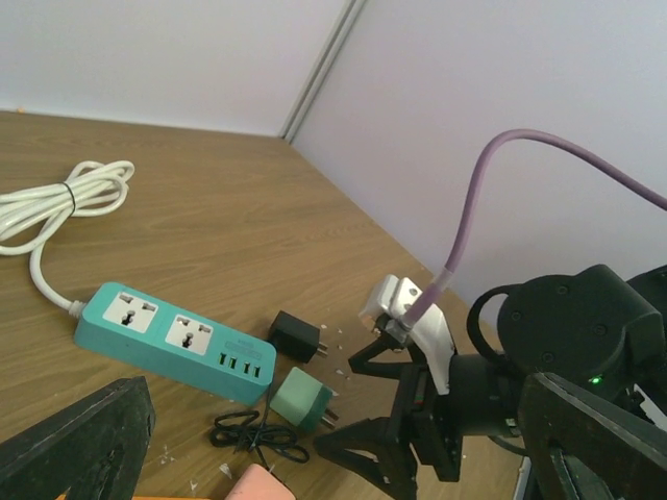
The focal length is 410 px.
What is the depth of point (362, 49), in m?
0.824
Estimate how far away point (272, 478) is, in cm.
28.6
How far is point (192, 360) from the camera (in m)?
0.326
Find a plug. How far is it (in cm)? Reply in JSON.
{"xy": [294, 335], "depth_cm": 41.3}
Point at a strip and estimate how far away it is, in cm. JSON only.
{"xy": [172, 338], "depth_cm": 33.0}
